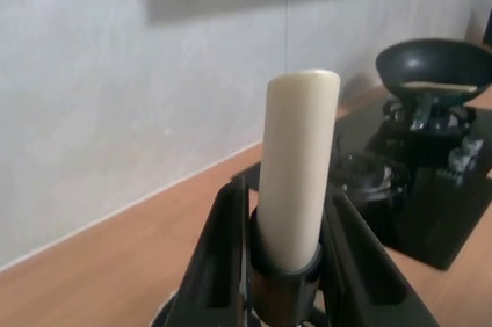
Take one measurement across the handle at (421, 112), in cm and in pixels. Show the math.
Actual size ~ 7.4 cm
Edge pixels: (415, 130), (429, 93)
Size in the image = sqrt((429 - 415)**2 + (130 - 93)**2) = 40 px
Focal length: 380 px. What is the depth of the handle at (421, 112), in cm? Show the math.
Depth = focal length * actual size / size in the image = 380 * 7.4 / 40 = 70.3 cm
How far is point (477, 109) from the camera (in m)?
0.87
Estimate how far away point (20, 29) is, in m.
0.47
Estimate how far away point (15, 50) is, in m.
0.48
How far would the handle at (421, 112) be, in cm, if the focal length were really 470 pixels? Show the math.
Depth = focal length * actual size / size in the image = 470 * 7.4 / 40 = 87.0 cm
